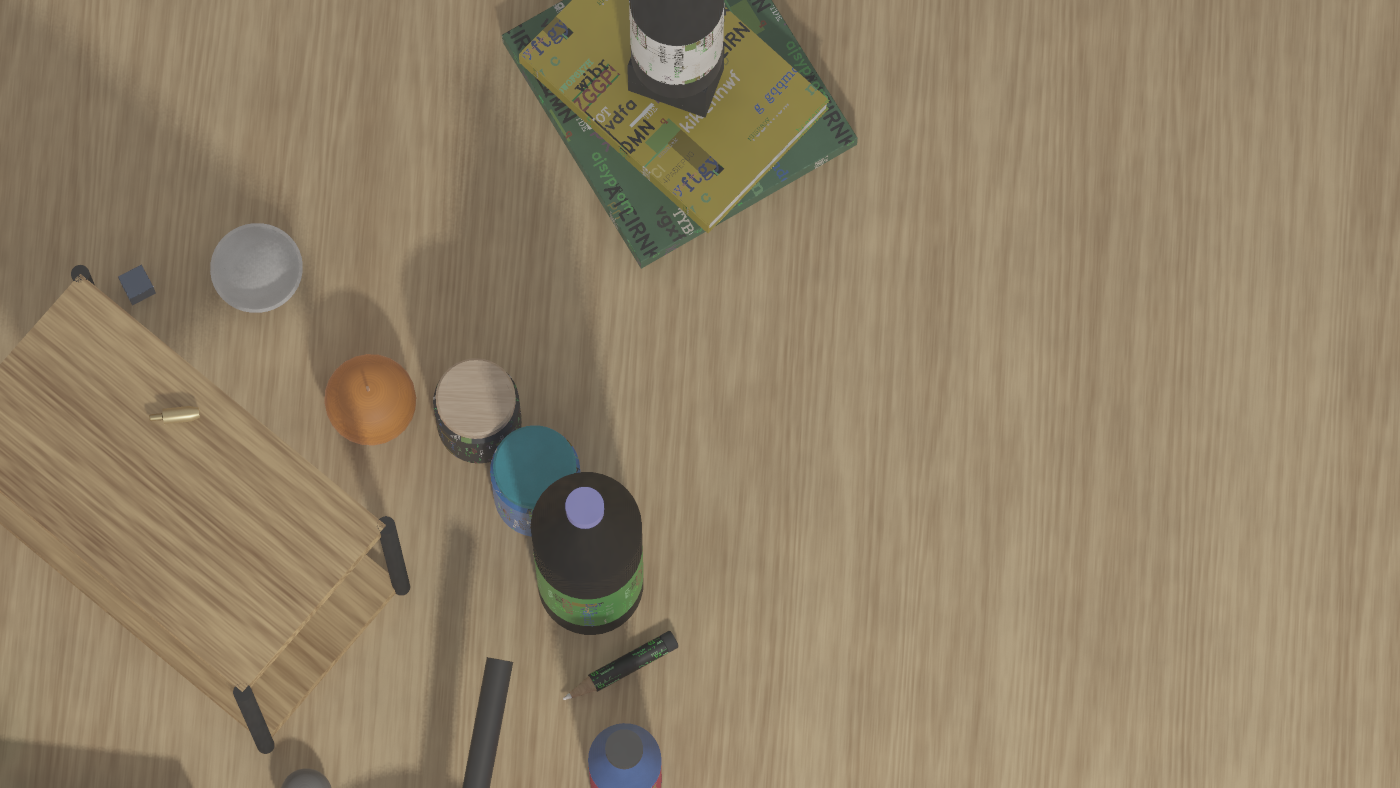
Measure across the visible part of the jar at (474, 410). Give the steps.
Real span ≈ 6.9 cm
Edge pixels: (435, 417), (519, 403)
Span in the image = √((519 − 435)² + (417 − 403)²) = 85 px
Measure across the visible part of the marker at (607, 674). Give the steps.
Real span ≈ 10.5 cm
Edge pixels: (563, 699), (674, 638)
Span in the image = √((674 − 563)² + (699 − 638)²) = 127 px
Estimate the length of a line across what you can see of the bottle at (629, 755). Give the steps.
Real span ≈ 5.7 cm
Edge pixels: (588, 755), (660, 755)
Span in the image = 660 − 588 = 72 px
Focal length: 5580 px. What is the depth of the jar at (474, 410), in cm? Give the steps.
Distance from the camera = focal length × real span ÷ span in the image = 5580 × 6.9 ÷ 85 = 453.0 cm
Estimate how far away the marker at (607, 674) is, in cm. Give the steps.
Distance from the camera = focal length × real span ÷ span in the image = 5580 × 10.5 ÷ 127 = 461.3 cm
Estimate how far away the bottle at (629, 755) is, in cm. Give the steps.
Distance from the camera = focal length × real span ÷ span in the image = 5580 × 5.7 ÷ 72 = 441.8 cm
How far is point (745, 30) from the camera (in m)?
4.690
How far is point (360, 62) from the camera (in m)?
4.732
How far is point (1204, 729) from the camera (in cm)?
460.5
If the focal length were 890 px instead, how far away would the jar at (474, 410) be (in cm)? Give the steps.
Distance from the camera = focal length × real span ÷ span in the image = 890 × 6.9 ÷ 85 = 72.2 cm
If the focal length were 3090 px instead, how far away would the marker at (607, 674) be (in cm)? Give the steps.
Distance from the camera = focal length × real span ÷ span in the image = 3090 × 10.5 ÷ 127 = 255.5 cm
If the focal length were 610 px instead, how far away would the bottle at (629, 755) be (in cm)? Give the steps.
Distance from the camera = focal length × real span ÷ span in the image = 610 × 5.7 ÷ 72 = 48.3 cm
